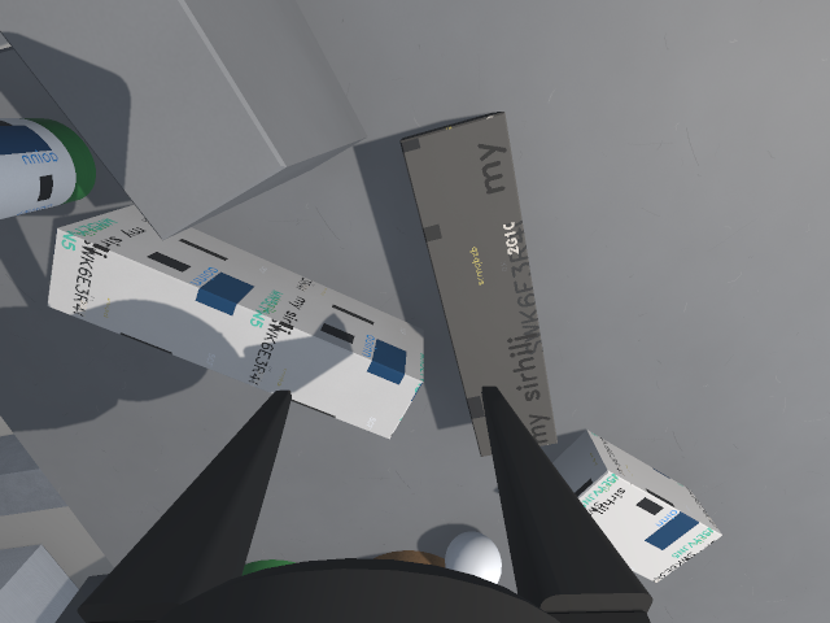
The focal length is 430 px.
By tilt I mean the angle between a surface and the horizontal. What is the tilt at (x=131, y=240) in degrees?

90°

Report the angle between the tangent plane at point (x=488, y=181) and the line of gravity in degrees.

90°

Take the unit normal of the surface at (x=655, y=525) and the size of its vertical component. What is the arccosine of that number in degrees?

0°

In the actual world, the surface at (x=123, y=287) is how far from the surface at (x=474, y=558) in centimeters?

28.3 centimeters

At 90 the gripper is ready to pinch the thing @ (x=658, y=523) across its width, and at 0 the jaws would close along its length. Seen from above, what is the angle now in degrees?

34°

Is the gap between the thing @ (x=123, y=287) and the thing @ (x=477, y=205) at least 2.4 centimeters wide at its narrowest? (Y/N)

N

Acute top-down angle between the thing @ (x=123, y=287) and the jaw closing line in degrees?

27°

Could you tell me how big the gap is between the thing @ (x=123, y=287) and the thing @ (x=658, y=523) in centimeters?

13.2 centimeters

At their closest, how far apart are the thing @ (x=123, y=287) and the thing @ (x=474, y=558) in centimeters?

14.0 centimeters

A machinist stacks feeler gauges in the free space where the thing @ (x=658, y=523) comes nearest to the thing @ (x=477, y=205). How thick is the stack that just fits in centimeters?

3.6 centimeters

